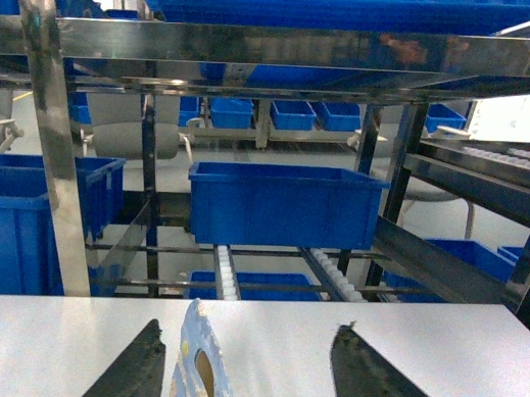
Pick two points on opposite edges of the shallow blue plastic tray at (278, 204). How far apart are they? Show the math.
Physical size ≈ 43.7 cm
Edge pixels: (191, 202), (377, 208)
Size in the image = √((377 - 191)² + (208 - 202)²) = 186 px
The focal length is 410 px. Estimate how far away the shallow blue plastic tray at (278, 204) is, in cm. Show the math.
Depth = focal length × physical size / size in the image = 410 × 43.7 / 186 = 96.3 cm
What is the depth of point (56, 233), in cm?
53.1
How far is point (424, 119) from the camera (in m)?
1.07
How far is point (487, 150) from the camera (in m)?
1.22
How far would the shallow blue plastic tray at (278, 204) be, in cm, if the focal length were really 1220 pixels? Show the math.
Depth = focal length × physical size / size in the image = 1220 × 43.7 / 186 = 286.6 cm
